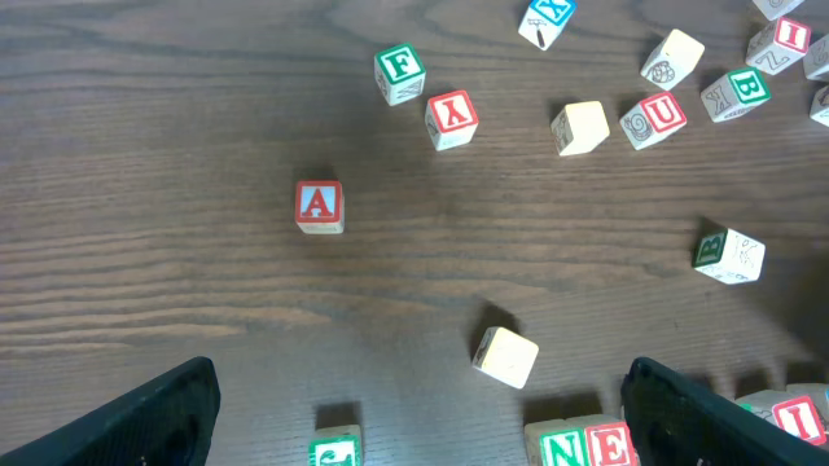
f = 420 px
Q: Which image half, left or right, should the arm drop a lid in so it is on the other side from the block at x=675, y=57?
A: Left.
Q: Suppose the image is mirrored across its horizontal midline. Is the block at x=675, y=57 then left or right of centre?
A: Right.
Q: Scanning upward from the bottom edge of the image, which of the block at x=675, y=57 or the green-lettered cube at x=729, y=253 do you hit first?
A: The green-lettered cube.
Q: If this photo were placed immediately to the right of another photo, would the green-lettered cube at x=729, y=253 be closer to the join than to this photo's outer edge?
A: No.
